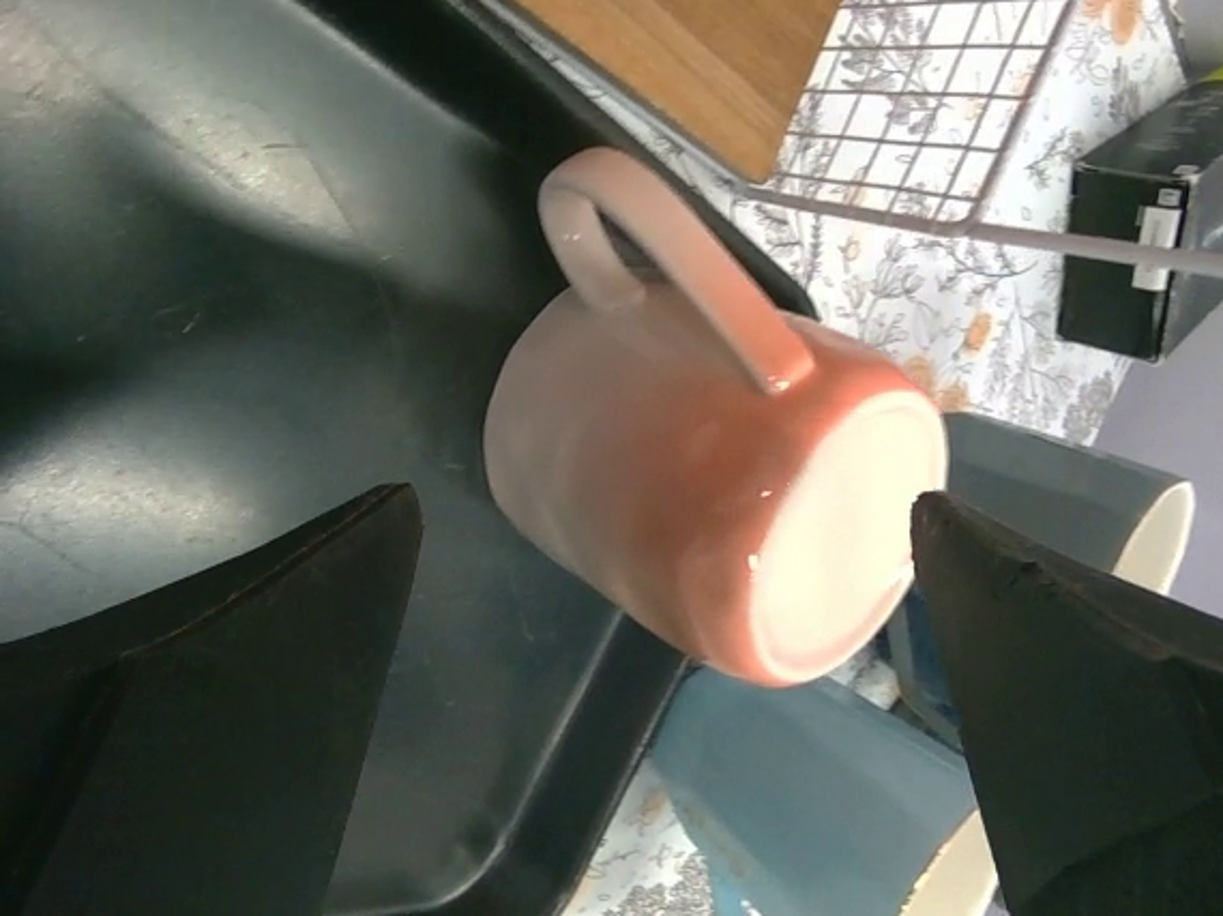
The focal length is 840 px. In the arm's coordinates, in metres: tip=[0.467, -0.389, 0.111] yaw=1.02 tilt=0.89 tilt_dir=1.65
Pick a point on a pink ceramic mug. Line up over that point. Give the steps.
Pink ceramic mug: pixel (709, 509)
Going straight down, the gripper lands at: (420, 386)
Error right in the picture: about 0.016 m
Error up in the picture: about -0.008 m
Picture right, in the arm's axes = (cos(yaw), sin(yaw)) = (cos(1.02), sin(1.02)) = (0.523, 0.852)
Picture up, in the arm's axes = (-sin(yaw), cos(yaw)) = (-0.852, 0.523)
Move = error right * picture right + error up * picture up = 0.016 * (0.523, 0.852) + (-0.008) * (-0.852, 0.523) = (0.015, 0.009) m
Goal = tip + move = (0.467, -0.389) + (0.015, 0.009) = (0.482, -0.380) m
Length of the move = sqrt(0.015^2 + 0.009^2) = 0.017 m
Lined up before moving (within 0.02 m)? 0.017 < 0.02, so yes
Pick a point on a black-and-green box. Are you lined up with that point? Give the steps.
Black-and-green box: pixel (1191, 187)
Going straight down, the gripper lands at: (420, 386)
Error right in the picture: about 0.336 m
Error up in the picture: about 0.022 m
Picture right, in the arm's axes = (cos(yaw), sin(yaw)) = (cos(1.02), sin(1.02)) = (0.523, 0.852)
Picture up, in the arm's axes = (-sin(yaw), cos(yaw)) = (-0.852, 0.523)
Move = error right * picture right + error up * picture up = 0.336 * (0.523, 0.852) + 0.022 * (-0.852, 0.523) = (0.157, 0.298) m
Goal = tip + move = (0.467, -0.389) + (0.157, 0.298) = (0.624, -0.091) m
Length of the move = sqrt(0.157^2 + 0.298^2) = 0.337 m
Lined up (within 0.02 m)? 0.337 >= 0.02, so no
